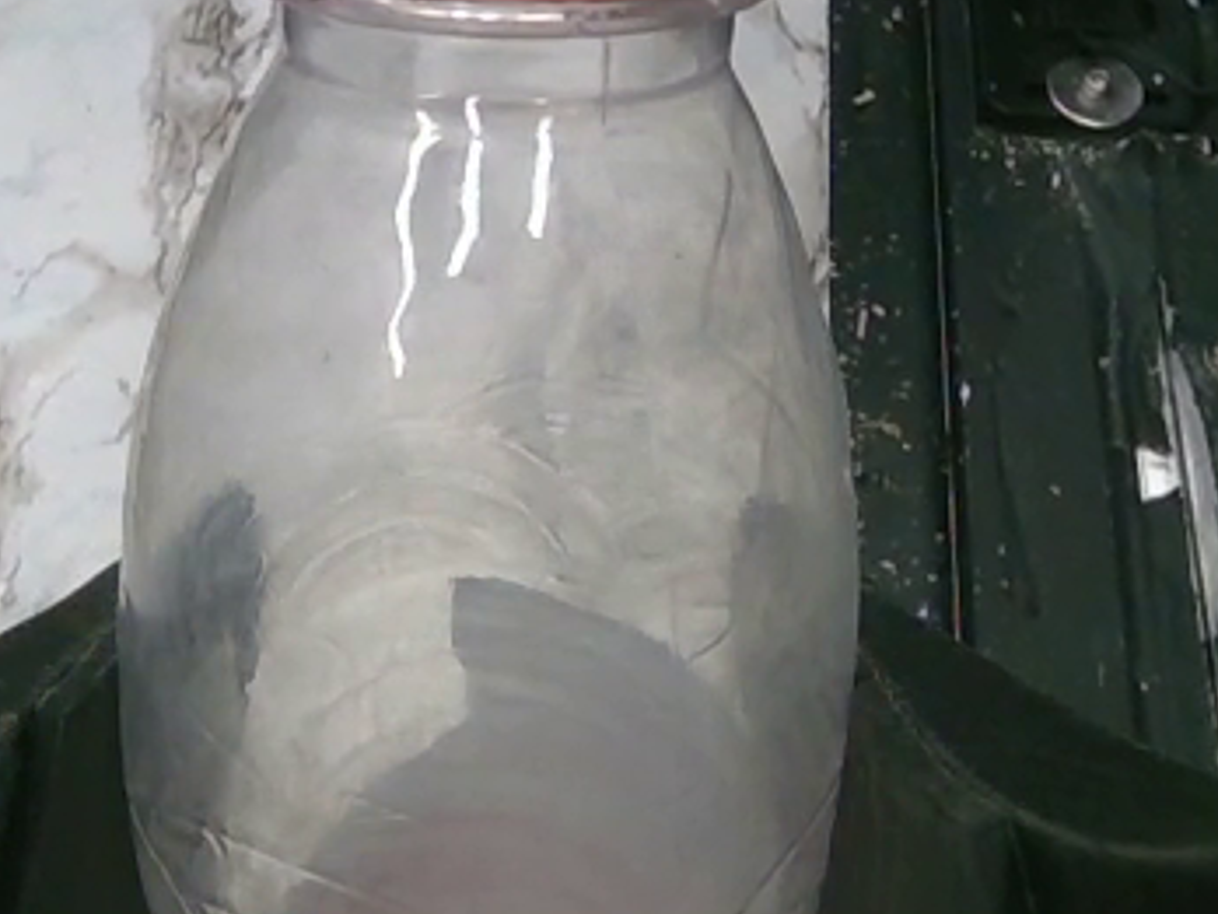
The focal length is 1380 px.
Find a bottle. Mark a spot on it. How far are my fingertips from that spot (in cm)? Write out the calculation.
Where the fingertips would meet: pixel (500, 540), depth ≈ 14.9 cm
Bottle: pixel (491, 586), depth ≈ 8.0 cm
Ahead = object depth − fingertip depth = 8.0 − 14.9 = -6.9 cm
Right of the fingertips ≈ 0.2 cm
Down from the fingertips ≈ -0.6 cm
Total distance = √(ahead² + right² + down²) = √((-6.9)² + 0.2² + (-0.6)²) = 6.9 cm
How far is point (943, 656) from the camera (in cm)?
10.1
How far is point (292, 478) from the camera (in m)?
0.082
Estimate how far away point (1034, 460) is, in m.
0.380
